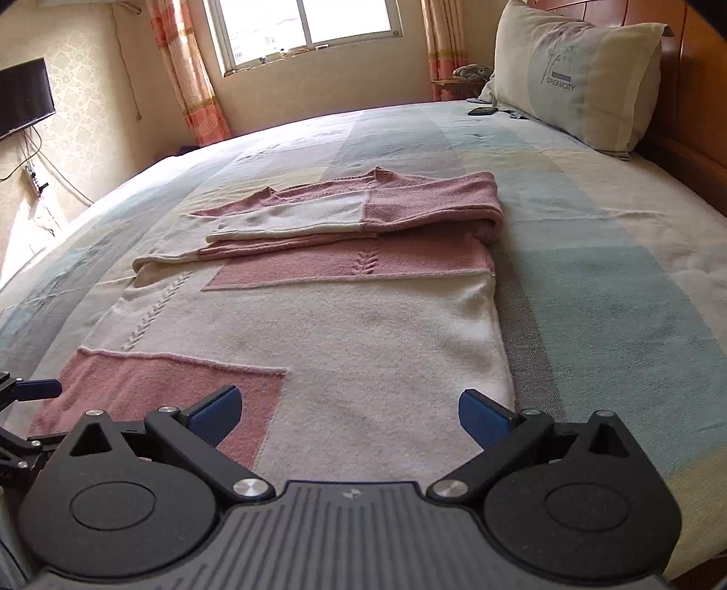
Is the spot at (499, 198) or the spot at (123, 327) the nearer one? The spot at (123, 327).
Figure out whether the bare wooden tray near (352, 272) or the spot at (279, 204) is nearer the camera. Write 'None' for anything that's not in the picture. None
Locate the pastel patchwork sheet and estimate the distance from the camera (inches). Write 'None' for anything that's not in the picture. (590, 253), 10.9 in
